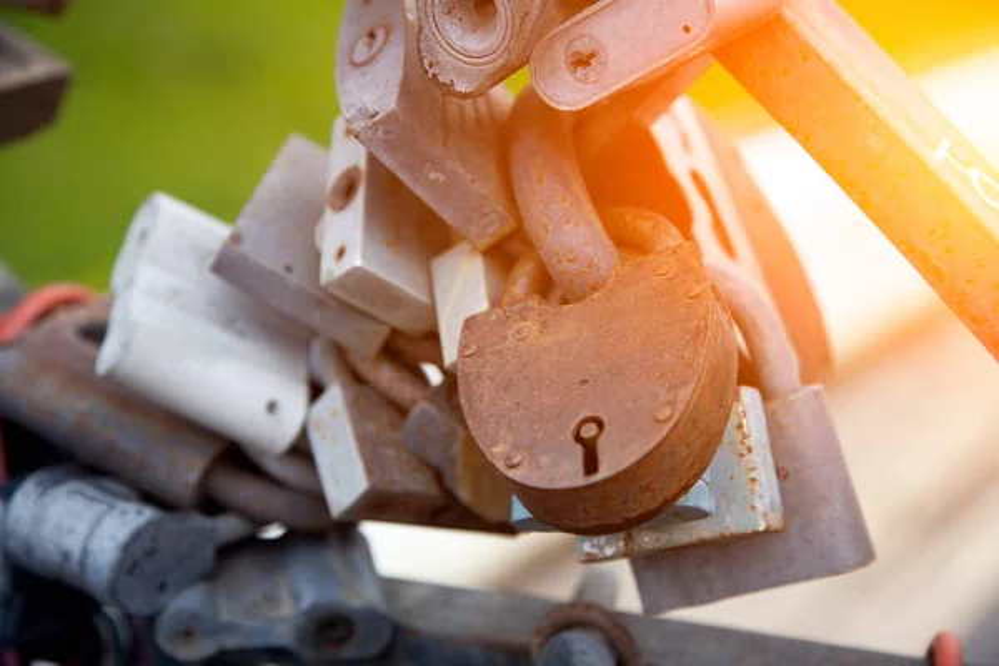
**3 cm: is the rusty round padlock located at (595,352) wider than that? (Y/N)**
Y.

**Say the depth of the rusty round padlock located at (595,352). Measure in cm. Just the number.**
39.5

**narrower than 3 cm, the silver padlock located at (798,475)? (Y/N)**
N.

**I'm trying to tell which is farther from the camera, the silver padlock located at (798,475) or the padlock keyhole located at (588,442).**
silver padlock

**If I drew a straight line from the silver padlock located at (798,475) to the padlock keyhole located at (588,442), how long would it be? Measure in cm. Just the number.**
8.6

